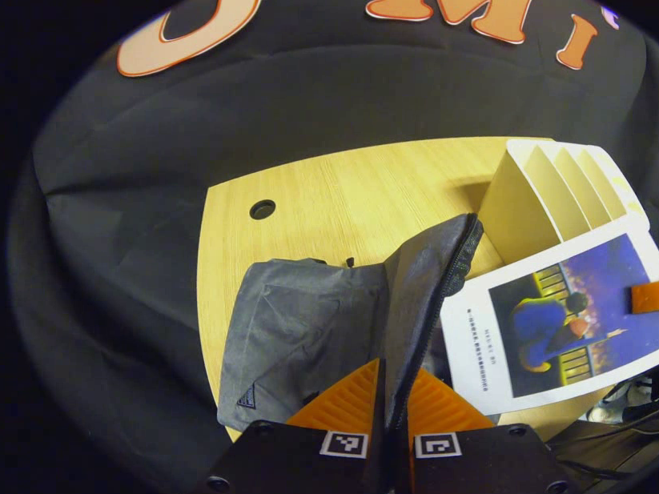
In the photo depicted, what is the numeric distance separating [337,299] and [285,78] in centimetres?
42.9

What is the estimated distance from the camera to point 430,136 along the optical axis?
21.45 inches

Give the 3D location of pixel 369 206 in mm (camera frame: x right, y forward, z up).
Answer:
(72, 457, 84)

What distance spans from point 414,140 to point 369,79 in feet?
0.77

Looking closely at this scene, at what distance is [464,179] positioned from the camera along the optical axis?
1.561ft

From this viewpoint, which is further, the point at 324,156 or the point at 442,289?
the point at 324,156

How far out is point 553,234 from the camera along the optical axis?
22.7 centimetres

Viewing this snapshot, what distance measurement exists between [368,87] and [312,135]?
6.45 inches

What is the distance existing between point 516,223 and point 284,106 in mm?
469

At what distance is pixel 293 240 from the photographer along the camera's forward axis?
43.5 cm

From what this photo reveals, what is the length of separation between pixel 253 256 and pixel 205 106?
337mm

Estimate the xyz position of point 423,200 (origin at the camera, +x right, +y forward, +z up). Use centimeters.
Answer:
(17.5, 45.2, 10.3)

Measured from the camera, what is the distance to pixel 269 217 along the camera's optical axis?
0.48 metres

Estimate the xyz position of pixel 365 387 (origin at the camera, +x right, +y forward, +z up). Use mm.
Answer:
(14, 105, -77)

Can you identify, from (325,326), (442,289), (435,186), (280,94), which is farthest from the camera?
(435,186)

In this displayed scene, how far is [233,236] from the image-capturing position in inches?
18.18

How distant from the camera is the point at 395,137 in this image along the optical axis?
0.54 metres

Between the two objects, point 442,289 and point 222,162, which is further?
point 222,162

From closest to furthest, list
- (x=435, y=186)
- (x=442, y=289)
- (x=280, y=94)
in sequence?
(x=442, y=289), (x=280, y=94), (x=435, y=186)

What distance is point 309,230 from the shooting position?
1.455 ft

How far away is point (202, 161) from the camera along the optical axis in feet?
1.56

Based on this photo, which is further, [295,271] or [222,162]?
[222,162]

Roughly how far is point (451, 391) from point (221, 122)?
0.54 m
